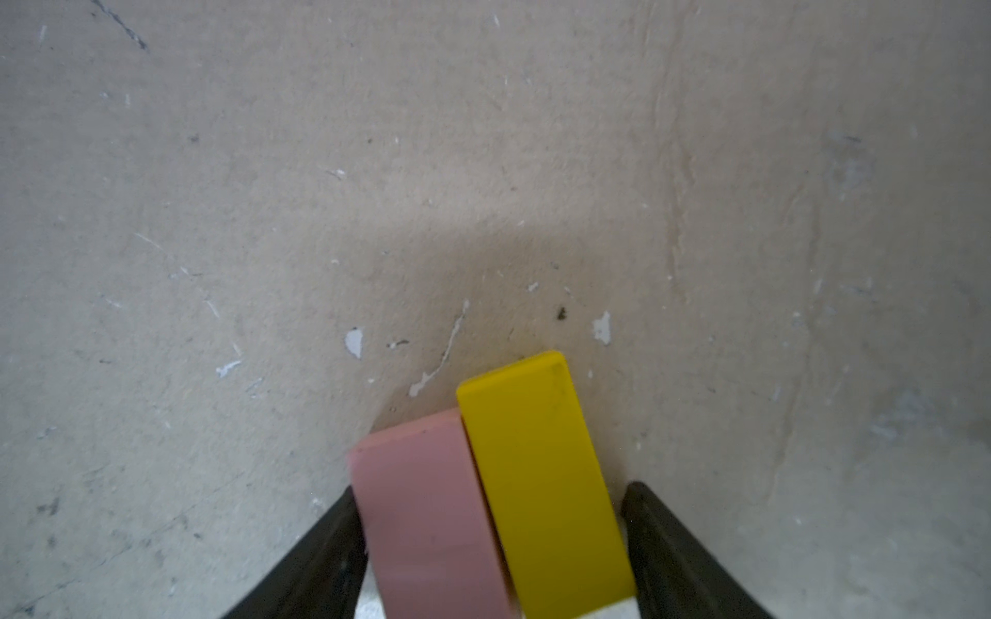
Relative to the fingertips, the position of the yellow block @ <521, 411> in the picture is higher.
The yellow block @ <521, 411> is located 1.2 inches from the end effector's fingertips.
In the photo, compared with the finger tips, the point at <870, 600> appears lower.
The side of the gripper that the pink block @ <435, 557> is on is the left.
